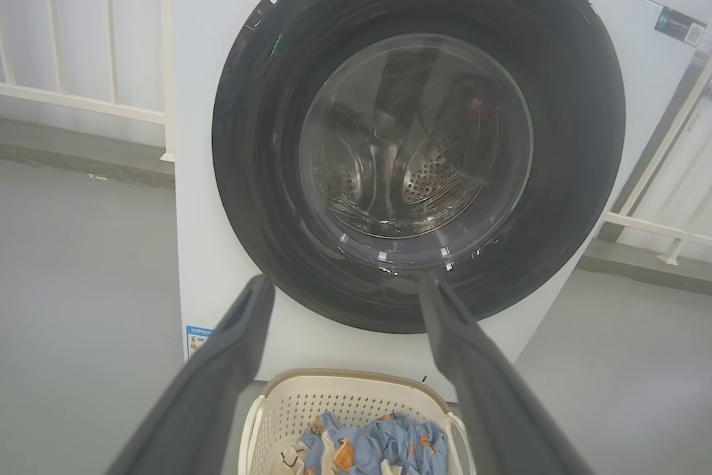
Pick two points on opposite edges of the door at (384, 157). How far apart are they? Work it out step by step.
Physical size ≈ 47.5 cm
Edge pixels: (212, 157), (621, 157)
Size in pixels = 621 - 212 = 409 px
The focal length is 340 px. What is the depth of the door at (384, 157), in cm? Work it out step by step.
Depth = focal length · physical size / size in pixels = 340 · 47.5 / 409 = 39.5 cm
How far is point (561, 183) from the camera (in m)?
0.418
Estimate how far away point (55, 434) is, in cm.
48.5
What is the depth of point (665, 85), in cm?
39.8
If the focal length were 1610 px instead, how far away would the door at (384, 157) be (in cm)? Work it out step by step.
Depth = focal length · physical size / size in pixels = 1610 · 47.5 / 409 = 187.0 cm
